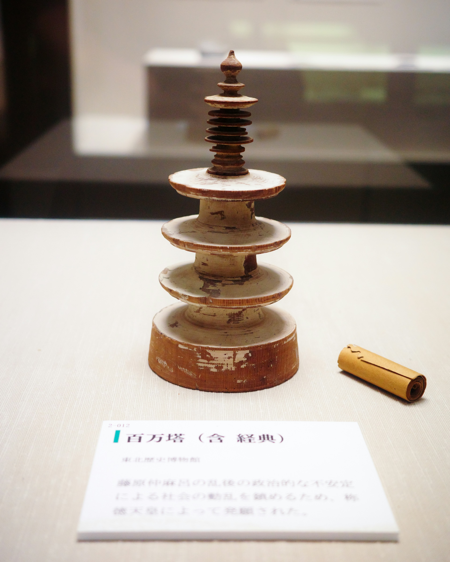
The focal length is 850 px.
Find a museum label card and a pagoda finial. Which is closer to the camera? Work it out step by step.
Museum label card: at (235, 483), depth ≈ 48.9 cm
Pagoda finial: at (229, 121), depth ≈ 56.9 cm
Compare the depths: 48.9 < 56.9
Closer to the camera: museum label card
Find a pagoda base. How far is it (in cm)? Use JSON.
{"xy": [224, 351], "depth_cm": 56.7}
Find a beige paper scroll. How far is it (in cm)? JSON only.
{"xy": [382, 372], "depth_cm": 58.7}
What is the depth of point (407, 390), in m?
0.574
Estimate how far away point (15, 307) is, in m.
0.708
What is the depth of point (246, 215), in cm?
58.3
